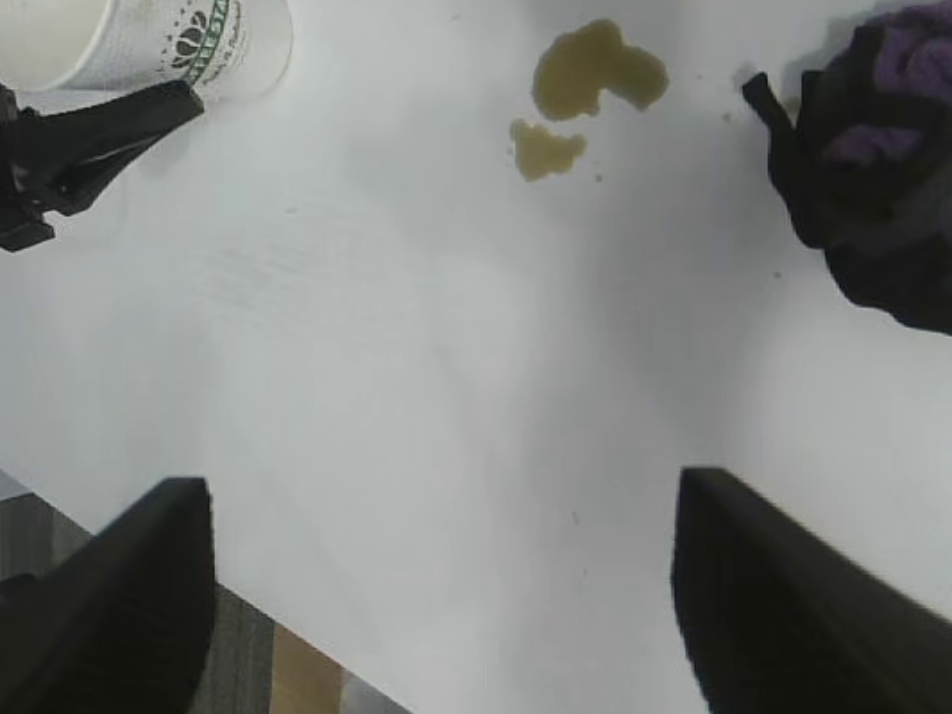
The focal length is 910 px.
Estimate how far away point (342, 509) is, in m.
0.429
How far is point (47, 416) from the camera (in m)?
0.577
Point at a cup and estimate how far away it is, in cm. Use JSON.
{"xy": [115, 4], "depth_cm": 31.8}
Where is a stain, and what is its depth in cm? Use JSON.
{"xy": [598, 70], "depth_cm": 33.7}
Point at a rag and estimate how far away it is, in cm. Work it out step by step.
Pixel: (901, 201)
Endpoints: (867, 22), (867, 306)
Size in pixels = 306 - 22 = 284 px
Actual size: about 7.6 cm
Distance = focal length * actual size / size in pixels = 910 * 7.6 / 284 = 24.4 cm
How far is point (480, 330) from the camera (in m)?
0.376
